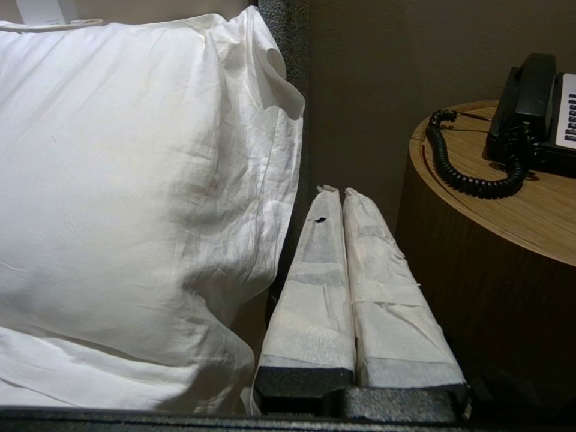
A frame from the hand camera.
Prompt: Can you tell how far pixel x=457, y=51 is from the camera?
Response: 25.1 in

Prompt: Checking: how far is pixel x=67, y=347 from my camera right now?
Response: 10.6 in

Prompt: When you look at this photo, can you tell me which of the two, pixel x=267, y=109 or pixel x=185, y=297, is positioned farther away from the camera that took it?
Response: Pixel x=267, y=109

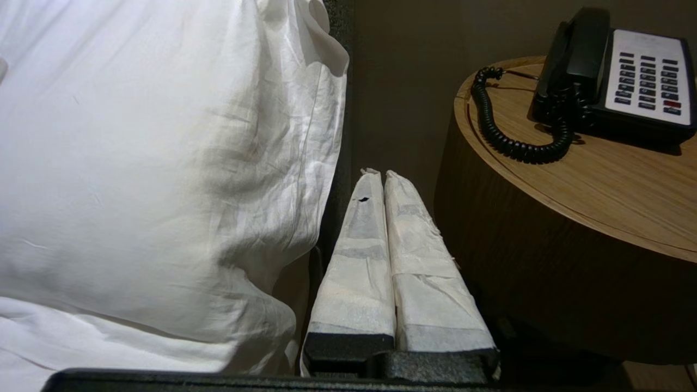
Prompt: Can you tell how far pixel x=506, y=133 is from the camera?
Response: 15.4 in

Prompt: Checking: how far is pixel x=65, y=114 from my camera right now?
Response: 9.7 in

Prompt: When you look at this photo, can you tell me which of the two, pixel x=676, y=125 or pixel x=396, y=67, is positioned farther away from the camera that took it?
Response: Pixel x=396, y=67

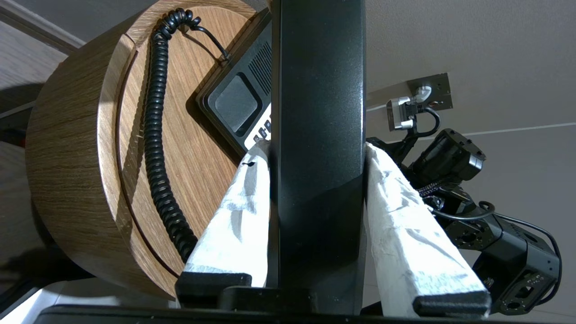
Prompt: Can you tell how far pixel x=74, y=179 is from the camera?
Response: 10.1 in

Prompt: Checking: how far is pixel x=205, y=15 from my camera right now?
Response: 13.0 in

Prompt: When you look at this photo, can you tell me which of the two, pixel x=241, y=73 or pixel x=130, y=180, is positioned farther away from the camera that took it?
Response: Pixel x=241, y=73

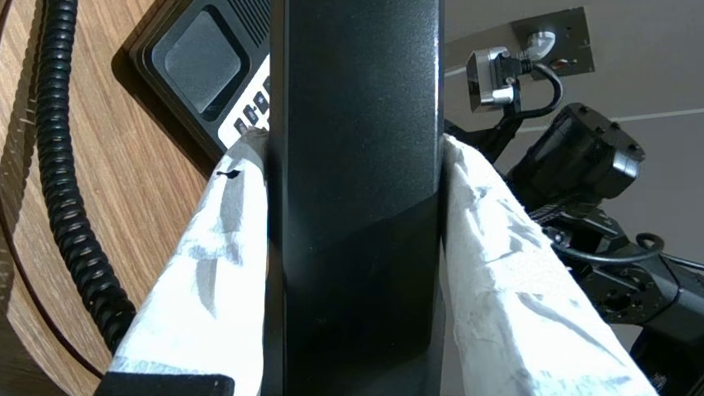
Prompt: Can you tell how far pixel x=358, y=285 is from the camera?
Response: 4.1 in

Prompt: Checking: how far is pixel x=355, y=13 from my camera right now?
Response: 3.9 in

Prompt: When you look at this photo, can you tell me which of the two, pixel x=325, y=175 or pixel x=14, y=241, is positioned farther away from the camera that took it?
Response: Pixel x=14, y=241

